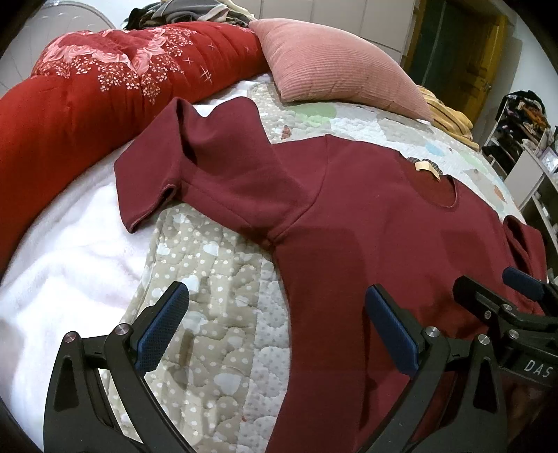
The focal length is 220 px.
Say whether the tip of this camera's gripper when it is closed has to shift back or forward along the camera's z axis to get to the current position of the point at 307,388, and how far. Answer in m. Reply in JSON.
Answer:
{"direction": "back", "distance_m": 0.037}

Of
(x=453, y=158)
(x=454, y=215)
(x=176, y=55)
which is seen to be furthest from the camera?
(x=453, y=158)

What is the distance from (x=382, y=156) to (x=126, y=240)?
0.304 m

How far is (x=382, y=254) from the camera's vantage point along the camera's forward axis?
0.156m

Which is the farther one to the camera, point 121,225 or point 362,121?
point 362,121

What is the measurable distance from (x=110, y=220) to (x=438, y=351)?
10.12 inches

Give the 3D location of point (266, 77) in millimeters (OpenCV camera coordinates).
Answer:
(-27, -408, 482)

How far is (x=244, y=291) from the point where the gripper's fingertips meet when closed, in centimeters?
2.6

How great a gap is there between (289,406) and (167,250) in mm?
135

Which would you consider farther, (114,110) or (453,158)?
(453,158)

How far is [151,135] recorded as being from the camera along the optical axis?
20.2 centimetres

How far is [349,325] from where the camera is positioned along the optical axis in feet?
0.385

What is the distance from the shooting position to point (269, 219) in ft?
0.526

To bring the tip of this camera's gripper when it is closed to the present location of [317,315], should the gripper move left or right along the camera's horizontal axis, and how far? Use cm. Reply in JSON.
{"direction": "right", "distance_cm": 2.5}

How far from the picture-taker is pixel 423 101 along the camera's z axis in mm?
370

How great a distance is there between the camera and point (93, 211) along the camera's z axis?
17.0 centimetres

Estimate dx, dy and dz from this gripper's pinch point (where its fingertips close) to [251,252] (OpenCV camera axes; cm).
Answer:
(-1.8, -1.6, 3.2)

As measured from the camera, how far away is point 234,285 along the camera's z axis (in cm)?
14.4

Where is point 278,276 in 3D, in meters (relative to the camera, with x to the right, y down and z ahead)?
(0.002, 0.035, 0.153)

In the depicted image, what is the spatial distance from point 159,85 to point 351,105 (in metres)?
0.342

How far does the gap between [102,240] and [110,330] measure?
8.6cm

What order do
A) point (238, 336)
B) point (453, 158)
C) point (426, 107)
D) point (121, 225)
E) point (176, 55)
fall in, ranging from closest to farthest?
point (238, 336) → point (121, 225) → point (176, 55) → point (453, 158) → point (426, 107)

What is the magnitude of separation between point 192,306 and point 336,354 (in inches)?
3.78

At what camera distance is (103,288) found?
4.74 inches

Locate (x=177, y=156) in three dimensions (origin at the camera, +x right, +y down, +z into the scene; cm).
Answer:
(-8.3, -6.0, 16.1)

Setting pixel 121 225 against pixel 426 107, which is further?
pixel 426 107

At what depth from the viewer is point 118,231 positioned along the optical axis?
159mm
